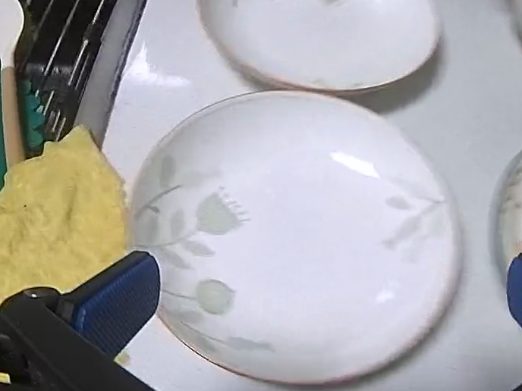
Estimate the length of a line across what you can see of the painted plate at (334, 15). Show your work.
True size ≈ 18.3 cm
Opposite edges: (198, 4), (439, 24)
Apparent size = √((439 − 198)² + (24 − 4)²) = 242 px
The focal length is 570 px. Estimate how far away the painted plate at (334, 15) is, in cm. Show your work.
Distance from the camera = focal length × true size ÷ apparent size = 570 × 18.3 ÷ 242 = 43.1 cm
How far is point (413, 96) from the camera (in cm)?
42.6
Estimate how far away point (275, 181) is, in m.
0.358
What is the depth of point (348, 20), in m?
0.460
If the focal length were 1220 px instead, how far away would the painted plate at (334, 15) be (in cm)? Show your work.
Distance from the camera = focal length × true size ÷ apparent size = 1220 × 18.3 ÷ 242 = 92.3 cm
